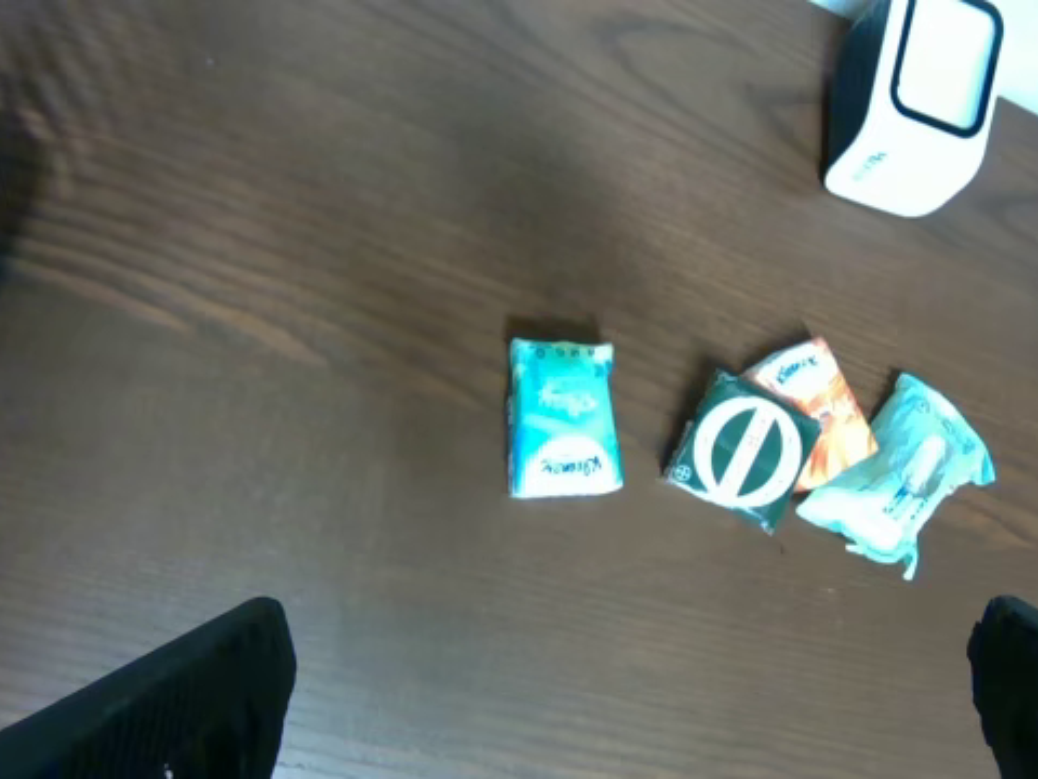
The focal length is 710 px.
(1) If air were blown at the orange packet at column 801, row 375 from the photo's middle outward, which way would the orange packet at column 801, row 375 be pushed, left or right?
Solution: right
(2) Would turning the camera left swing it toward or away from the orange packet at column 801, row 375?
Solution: away from
